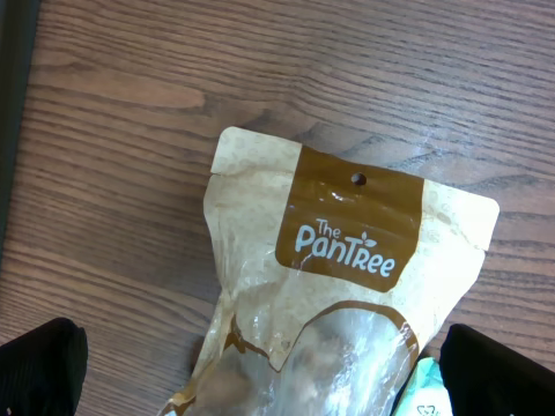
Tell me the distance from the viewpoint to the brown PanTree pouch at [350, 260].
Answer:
Looks like 7.3 inches.
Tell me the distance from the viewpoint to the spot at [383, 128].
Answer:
Looks like 8.2 inches.
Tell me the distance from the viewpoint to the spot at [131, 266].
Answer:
Looks like 9.2 inches.
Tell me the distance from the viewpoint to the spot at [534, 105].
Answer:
Looks like 7.9 inches.
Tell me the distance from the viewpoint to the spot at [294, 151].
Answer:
Looks like 7.8 inches.
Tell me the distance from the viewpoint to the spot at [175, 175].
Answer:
Looks like 8.8 inches.
